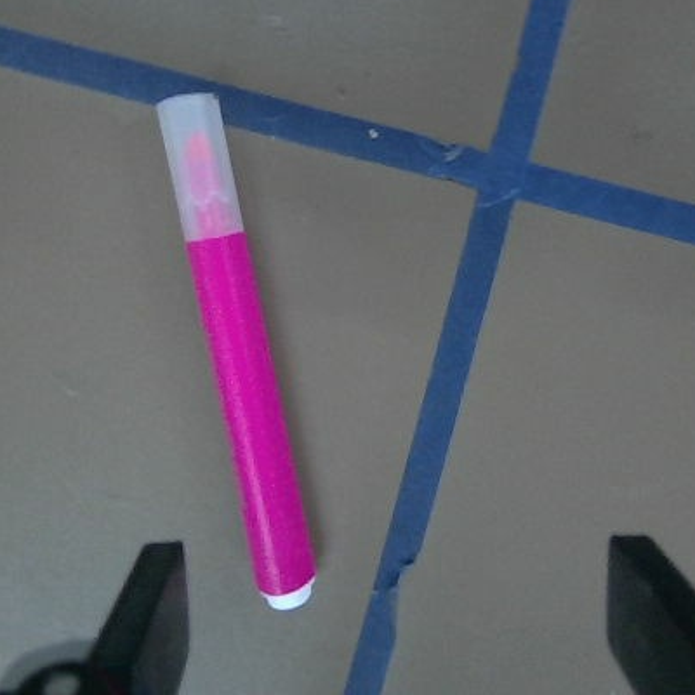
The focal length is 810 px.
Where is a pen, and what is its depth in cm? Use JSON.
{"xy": [197, 152], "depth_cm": 20.1}
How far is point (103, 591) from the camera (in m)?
0.219
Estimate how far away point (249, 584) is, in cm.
21.8
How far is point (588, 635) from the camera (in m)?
0.219
